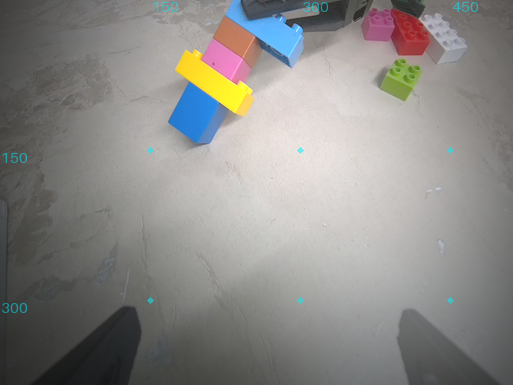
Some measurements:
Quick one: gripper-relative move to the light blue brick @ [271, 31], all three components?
Left 0.000 m, up 0.081 m, forward 0.182 m.
